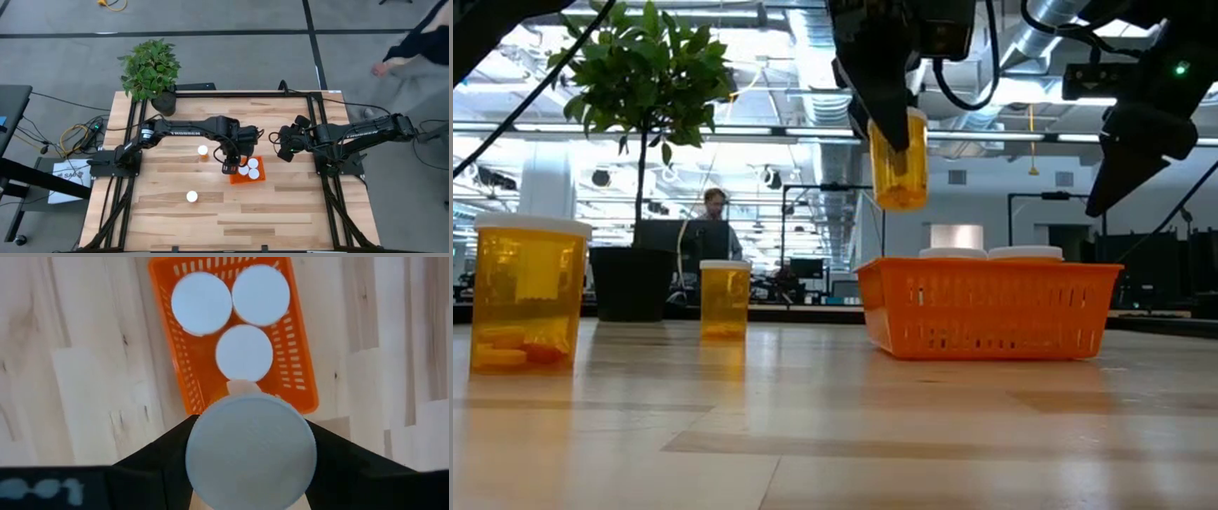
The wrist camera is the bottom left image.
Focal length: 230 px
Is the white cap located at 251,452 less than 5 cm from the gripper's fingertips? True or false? true
